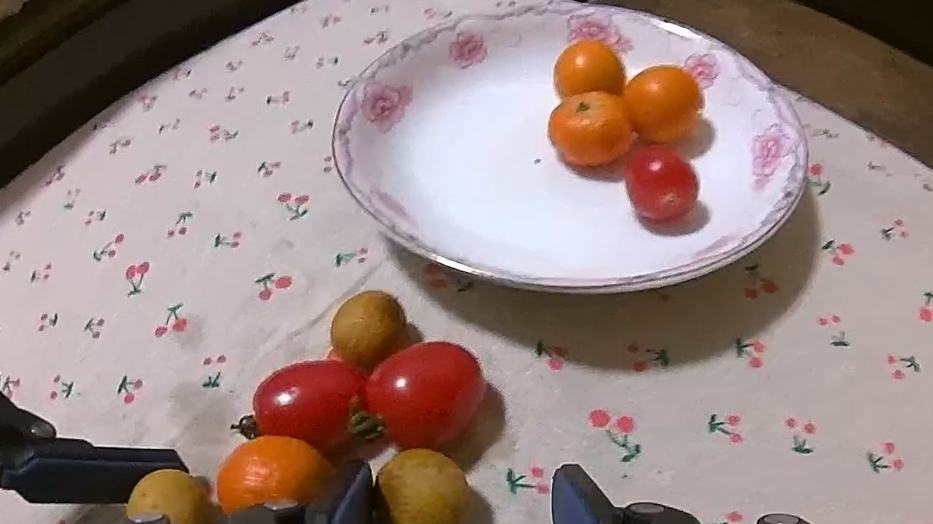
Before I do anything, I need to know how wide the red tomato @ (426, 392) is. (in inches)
1.2

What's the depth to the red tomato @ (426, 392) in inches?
6.6

